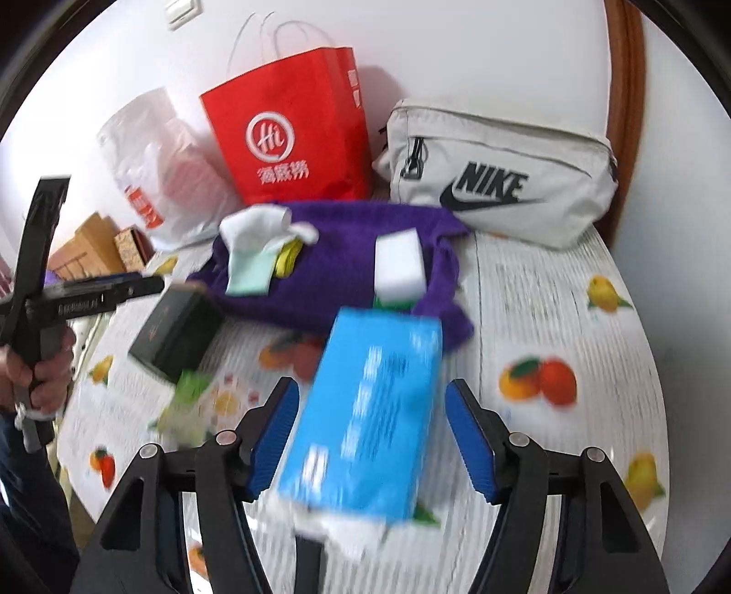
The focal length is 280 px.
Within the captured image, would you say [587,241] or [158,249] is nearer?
[587,241]

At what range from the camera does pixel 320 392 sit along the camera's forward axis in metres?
0.195

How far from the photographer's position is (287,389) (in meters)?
0.100

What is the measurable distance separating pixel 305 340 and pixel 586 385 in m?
0.299

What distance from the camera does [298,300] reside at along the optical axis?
32.7 centimetres

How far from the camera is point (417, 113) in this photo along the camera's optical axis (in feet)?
1.034

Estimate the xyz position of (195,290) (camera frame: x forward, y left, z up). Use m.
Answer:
(0.287, 0.209, 0.024)

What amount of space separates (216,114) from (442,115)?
1.147 ft

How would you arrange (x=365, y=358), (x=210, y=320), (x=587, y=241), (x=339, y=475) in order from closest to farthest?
(x=339, y=475) < (x=365, y=358) < (x=210, y=320) < (x=587, y=241)

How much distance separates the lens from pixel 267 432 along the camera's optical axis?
7.6cm

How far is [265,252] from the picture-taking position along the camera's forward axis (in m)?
0.349

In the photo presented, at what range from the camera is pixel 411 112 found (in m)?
0.320

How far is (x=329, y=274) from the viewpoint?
13.69 inches

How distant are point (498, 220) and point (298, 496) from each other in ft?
1.229

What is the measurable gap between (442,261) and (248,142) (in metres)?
0.352

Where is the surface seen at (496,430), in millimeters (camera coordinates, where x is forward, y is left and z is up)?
(74, -38, -36)

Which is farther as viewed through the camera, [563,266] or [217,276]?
[217,276]

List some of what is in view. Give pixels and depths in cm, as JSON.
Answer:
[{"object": "blue box", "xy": [374, 411], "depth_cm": 17.7}]
